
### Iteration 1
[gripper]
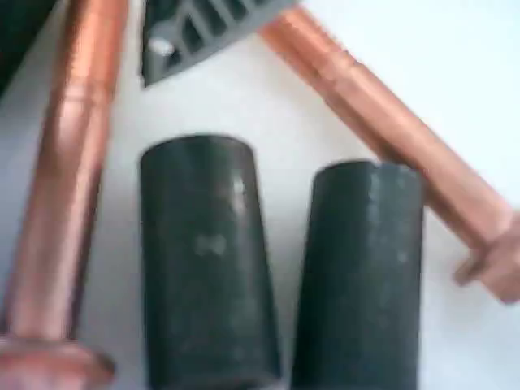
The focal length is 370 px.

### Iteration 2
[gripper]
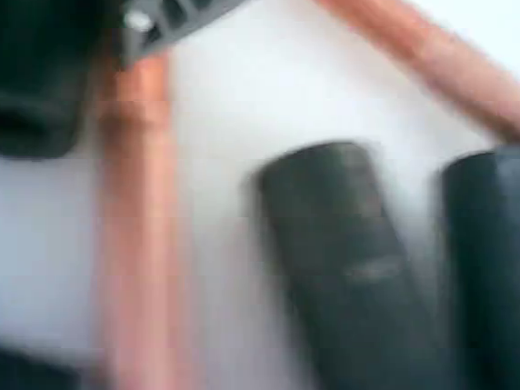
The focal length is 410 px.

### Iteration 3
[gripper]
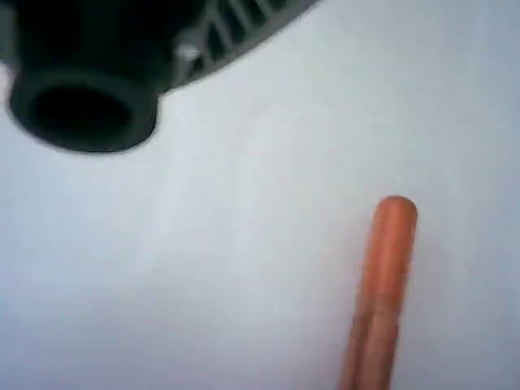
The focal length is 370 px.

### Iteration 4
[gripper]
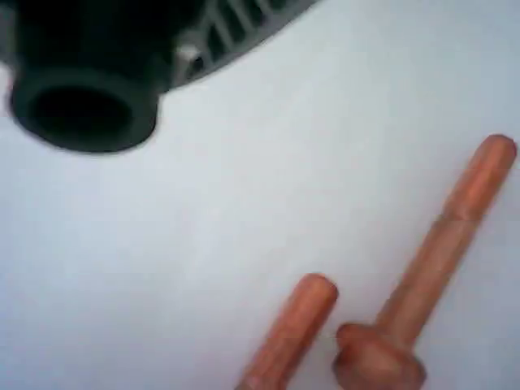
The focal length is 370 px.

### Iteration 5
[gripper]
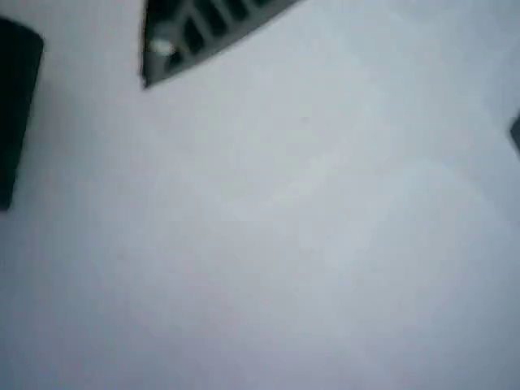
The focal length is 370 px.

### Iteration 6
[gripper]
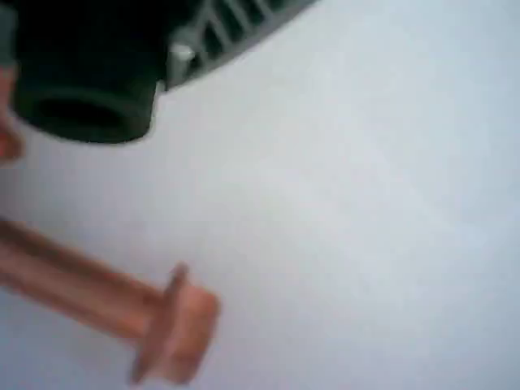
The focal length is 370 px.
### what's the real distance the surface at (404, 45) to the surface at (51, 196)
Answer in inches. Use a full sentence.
distance from the surface at (404, 45) to the surface at (51, 196) is roughly 7.1 inches

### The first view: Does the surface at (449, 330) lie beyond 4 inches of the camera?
Yes

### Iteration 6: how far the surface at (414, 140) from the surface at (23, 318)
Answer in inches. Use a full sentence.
distance from the surface at (414, 140) to the surface at (23, 318) is roughly 8.6 inches

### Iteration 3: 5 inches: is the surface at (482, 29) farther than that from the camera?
Yes

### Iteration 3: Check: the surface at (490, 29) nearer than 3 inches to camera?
No

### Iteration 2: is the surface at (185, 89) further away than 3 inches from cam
Yes

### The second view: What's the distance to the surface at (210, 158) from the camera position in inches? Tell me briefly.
The camera depth at the surface at (210, 158) is 5.3 inches.

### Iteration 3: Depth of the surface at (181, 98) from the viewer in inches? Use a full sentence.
Seen from the camera, the surface at (181, 98) lies at a depth of 7.0 inches.

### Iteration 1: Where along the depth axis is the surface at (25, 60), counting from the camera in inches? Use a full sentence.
Looking through the camera, the surface at (25, 60) is about 5.4 inches away.

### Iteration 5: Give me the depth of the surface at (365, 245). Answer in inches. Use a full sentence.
The surface at (365, 245) lies at roughly 7.4 inches from the camera.

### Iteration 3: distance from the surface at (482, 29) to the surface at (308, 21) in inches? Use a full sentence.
From the surface at (482, 29) to the surface at (308, 21) it is 3.1 inches.

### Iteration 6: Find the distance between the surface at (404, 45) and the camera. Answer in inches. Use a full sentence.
Seen from the camera, the surface at (404, 45) lies at a depth of 6.3 inches.

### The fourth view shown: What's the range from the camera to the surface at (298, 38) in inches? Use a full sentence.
The distance between the lens and the surface at (298, 38) is 7.0 inches.

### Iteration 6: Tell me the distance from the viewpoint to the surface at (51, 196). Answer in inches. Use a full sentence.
From the lens, the surface at (51, 196) is about 7.2 inches away.

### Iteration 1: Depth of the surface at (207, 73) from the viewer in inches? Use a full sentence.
Looking through the camera, the surface at (207, 73) is about 5.5 inches away.

